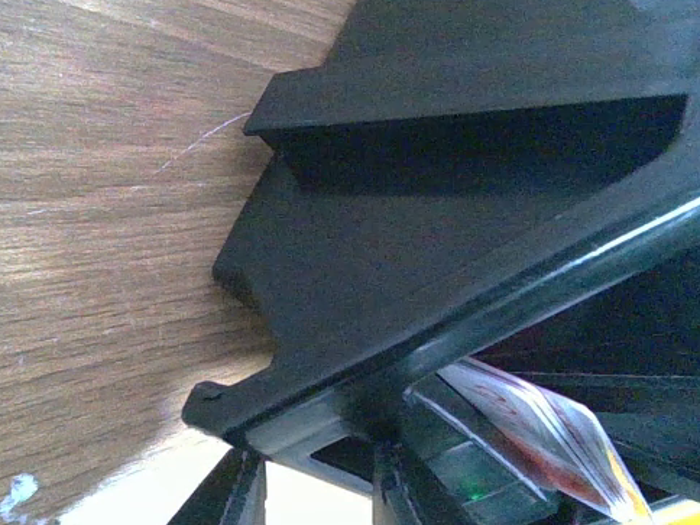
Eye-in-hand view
1. How far away does pixel x=301, y=22 sit from the point where this was shot? [inches]
4.6
2. I want to know how far pixel x=230, y=263 is from the camera. [inches]
3.9
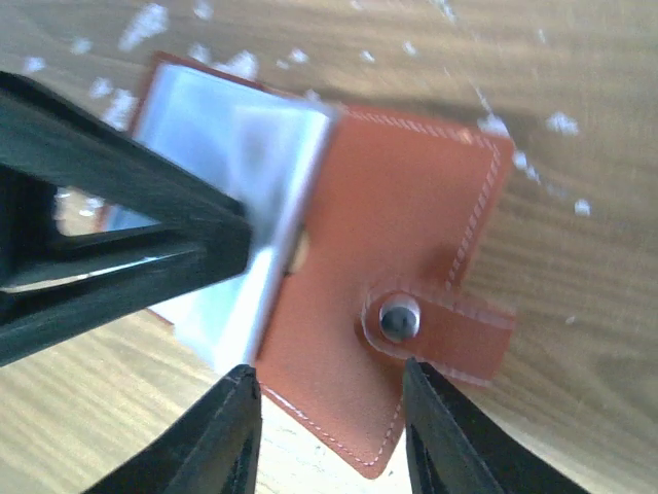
3. How far away does pixel x=368, y=61 sit from the point where this was shot? [inches]
5.8
4. I want to know how far pixel x=541, y=111 is from the camera. [inches]
5.0
